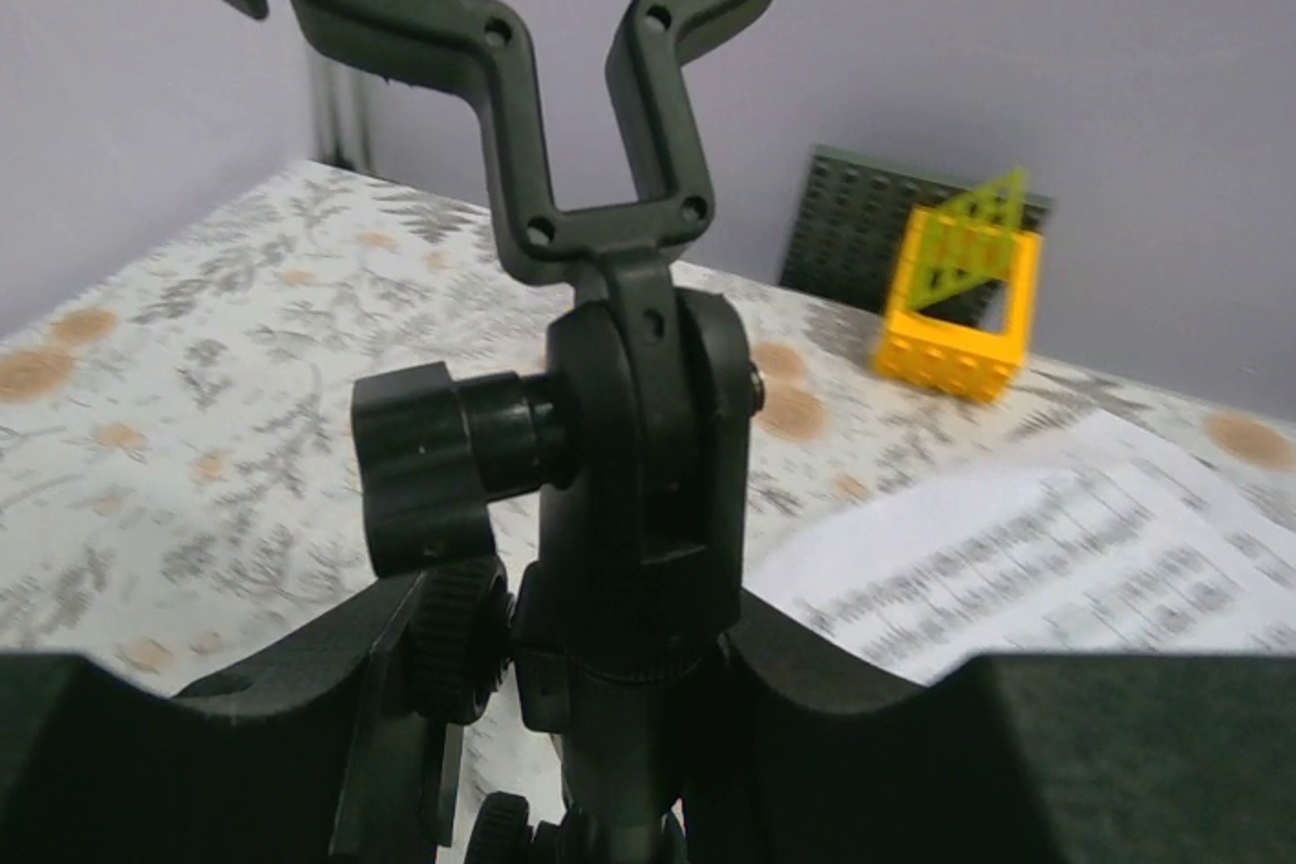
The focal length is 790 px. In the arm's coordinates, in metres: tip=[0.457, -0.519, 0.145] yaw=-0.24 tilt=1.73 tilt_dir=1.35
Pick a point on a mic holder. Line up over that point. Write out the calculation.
Mic holder: at (626, 380)
Spot straight below the gripper: (536, 821)
Gap right in the image ≈ 0.004 m
Gap up in the image ≈ -0.036 m (measured parallel to the ground, though from here the point appears above the landing spot)
Image right, in the arm's axes = (cos(yaw), sin(yaw)) = (cos(-0.24), sin(-0.24)) = (0.971, -0.238)
Image up, in the arm's axes = (-sin(yaw), cos(yaw)) = (0.238, 0.971)
Move = gap right × image right + gap up × image up = 0.004 × (0.971, -0.238) + (-0.036) × (0.238, 0.971) = (-0.005, -0.036) m
New position = tip + move = (0.457, -0.519) + (-0.005, -0.036) = (0.452, -0.555) m
Distance to move = √((-0.005)² + (-0.036)²) = 0.036 m
Already lined up (within 0.02 m)? 0.036 ≥ 0.02, so no
